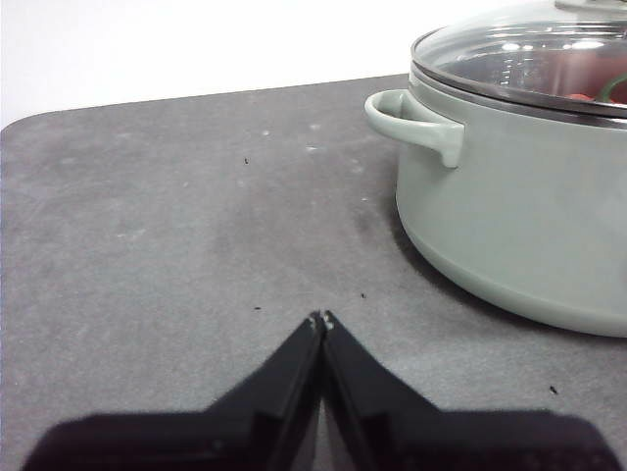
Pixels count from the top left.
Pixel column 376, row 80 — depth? Somewhere near 0.740 meters.
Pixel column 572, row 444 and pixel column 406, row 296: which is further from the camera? Pixel column 406, row 296.
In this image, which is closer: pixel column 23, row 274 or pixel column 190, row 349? Pixel column 190, row 349 sits closer.
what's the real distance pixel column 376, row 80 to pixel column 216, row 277 I'd say 0.526 meters.
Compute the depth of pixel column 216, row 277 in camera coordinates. 0.335 meters, roughly.
